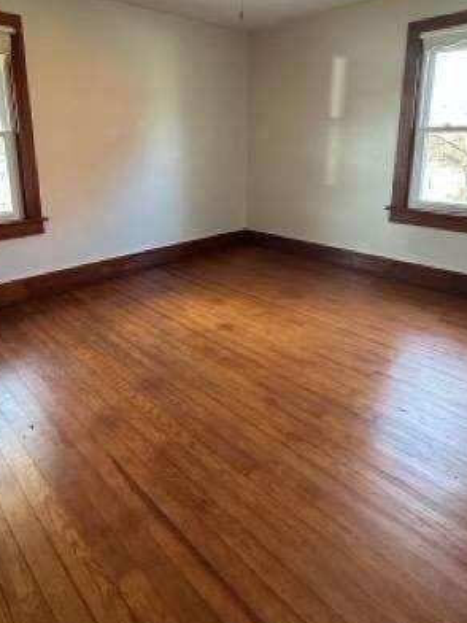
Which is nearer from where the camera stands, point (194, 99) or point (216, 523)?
point (216, 523)

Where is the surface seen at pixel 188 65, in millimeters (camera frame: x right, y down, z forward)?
(-478, -2598, 3875)

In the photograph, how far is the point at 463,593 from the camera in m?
1.43

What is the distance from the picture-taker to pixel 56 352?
2653 mm

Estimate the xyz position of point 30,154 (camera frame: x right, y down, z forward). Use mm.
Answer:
(-1657, -1281, 3030)

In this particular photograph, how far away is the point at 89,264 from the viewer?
373 cm

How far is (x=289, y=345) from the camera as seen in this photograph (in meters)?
2.80

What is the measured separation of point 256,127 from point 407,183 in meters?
1.92

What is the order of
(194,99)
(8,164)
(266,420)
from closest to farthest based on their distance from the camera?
(266,420) → (8,164) → (194,99)

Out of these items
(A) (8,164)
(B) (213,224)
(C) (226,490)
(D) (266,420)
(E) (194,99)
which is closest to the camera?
(C) (226,490)

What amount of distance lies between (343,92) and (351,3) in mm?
789

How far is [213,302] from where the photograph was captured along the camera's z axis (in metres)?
3.45

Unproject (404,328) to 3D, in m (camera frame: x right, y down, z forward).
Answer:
(1.21, 0.08, 3.07)

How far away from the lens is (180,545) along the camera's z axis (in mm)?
1517

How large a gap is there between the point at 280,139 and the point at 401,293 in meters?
2.15

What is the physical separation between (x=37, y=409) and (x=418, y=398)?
198cm

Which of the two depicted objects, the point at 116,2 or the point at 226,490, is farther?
the point at 116,2

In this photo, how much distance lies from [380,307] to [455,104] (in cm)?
179

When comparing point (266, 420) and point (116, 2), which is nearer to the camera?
point (266, 420)

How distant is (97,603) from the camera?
1347mm

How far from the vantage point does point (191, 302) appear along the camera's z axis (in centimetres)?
345

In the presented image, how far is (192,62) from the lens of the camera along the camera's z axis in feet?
12.8

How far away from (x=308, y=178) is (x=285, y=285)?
135 centimetres
